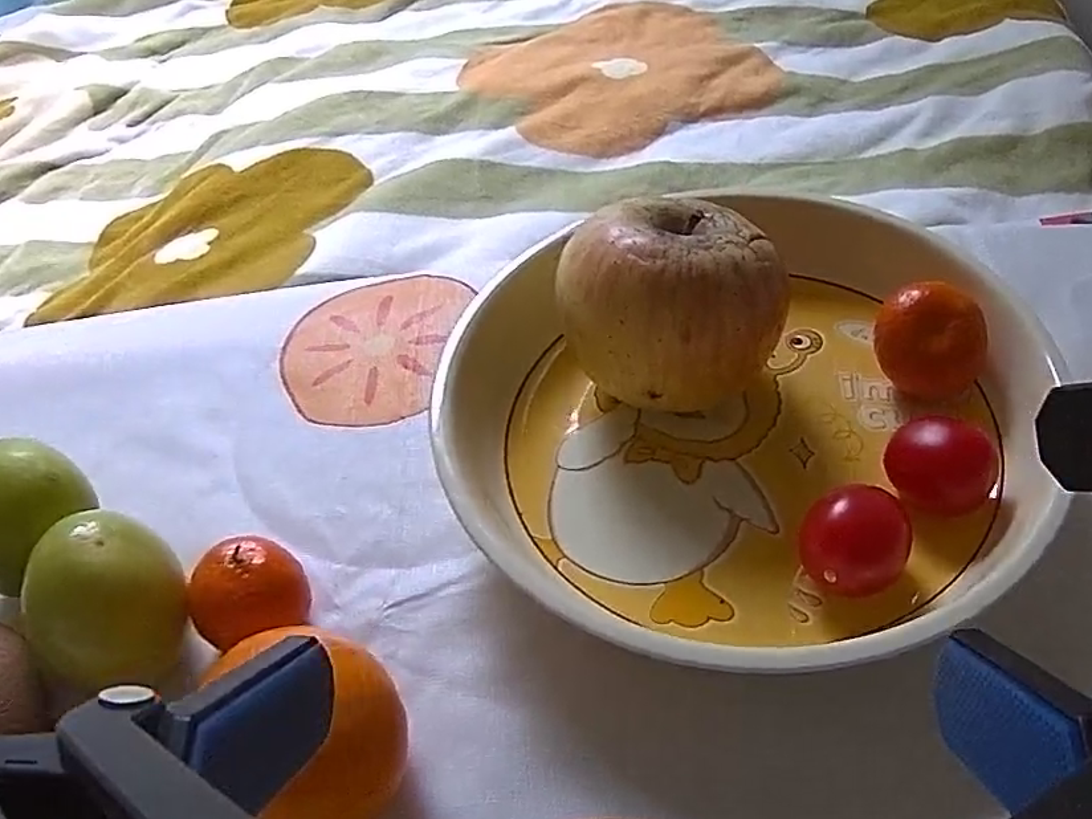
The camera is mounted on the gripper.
Tell me how wide the wrinkled brown apple is. Roughly is fine.
about 0.07 metres
Would you say the red tomato seen at [851, 540] is wider than 0.08 metres?
no
distance from camera to the wrinkled brown apple? Roughly is fine.
about 0.28 metres
